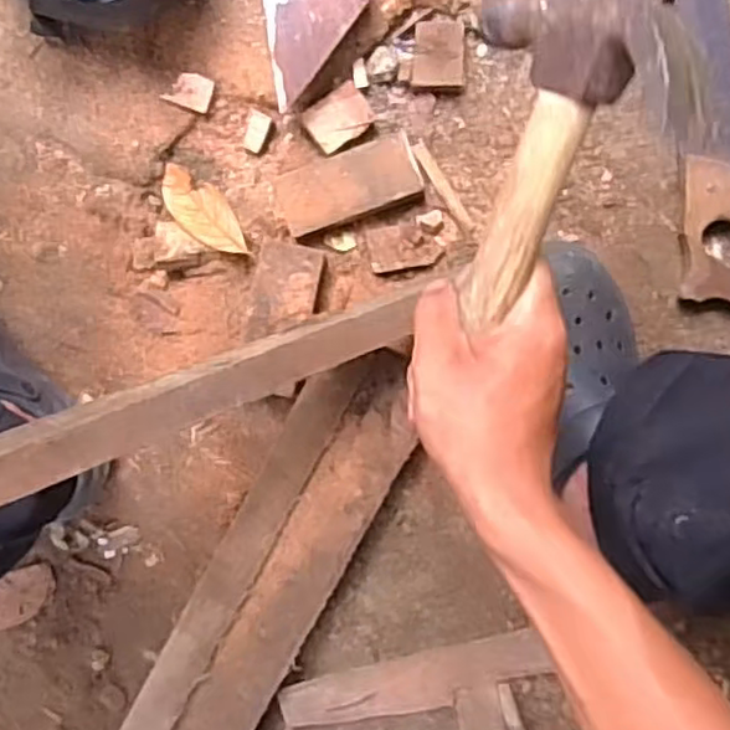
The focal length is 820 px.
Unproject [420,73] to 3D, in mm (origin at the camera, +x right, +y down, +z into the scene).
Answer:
(44, -249, 682)

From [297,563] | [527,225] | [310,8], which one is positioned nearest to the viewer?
[527,225]

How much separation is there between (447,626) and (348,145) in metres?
0.426

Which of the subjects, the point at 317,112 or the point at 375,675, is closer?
the point at 317,112

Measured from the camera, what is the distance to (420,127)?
2.304 ft

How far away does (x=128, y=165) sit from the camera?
684 millimetres

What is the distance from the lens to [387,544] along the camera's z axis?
29.31 inches

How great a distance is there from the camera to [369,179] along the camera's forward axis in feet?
2.239

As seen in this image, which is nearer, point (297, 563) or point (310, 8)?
point (310, 8)

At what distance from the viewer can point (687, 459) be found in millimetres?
548

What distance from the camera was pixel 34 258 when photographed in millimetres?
701

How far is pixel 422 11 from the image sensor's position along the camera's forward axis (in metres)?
0.676

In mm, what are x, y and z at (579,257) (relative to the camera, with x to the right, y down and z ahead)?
(155, -84, 627)

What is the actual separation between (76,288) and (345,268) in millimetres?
242

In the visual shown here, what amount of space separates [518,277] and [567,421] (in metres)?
0.265

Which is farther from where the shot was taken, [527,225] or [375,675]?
[375,675]

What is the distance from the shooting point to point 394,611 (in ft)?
2.466

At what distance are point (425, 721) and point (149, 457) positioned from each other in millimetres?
336

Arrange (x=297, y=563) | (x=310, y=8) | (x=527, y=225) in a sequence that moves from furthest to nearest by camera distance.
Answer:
(x=297, y=563)
(x=310, y=8)
(x=527, y=225)

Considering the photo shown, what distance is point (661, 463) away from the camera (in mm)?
561

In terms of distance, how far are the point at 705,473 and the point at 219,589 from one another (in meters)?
0.386

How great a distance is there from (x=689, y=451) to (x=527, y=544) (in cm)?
22.3

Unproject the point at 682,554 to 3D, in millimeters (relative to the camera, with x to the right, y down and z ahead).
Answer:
(191, 113, 547)
